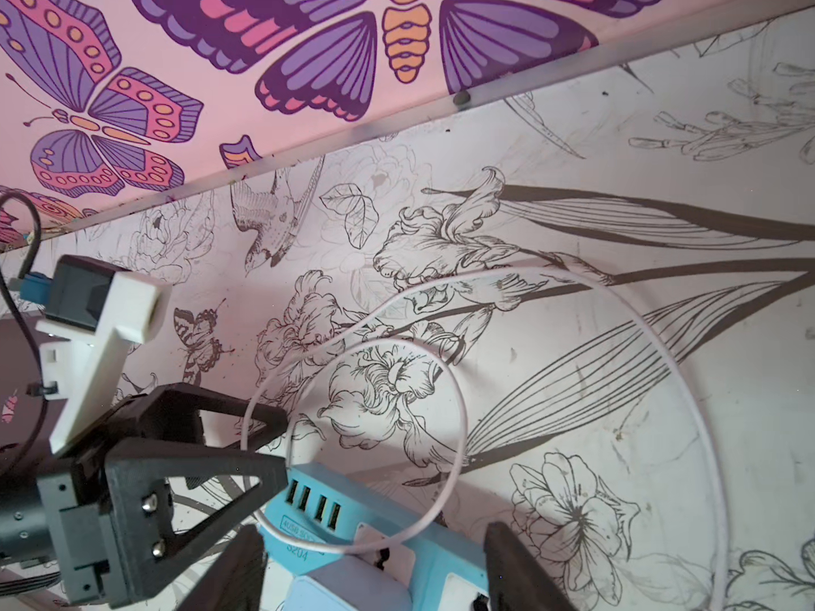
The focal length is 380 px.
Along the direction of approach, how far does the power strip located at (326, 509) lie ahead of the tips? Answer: 0.09m
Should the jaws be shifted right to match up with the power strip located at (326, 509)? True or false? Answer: False
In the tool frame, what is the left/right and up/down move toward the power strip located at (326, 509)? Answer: 0.03m to the left; 0.09m down
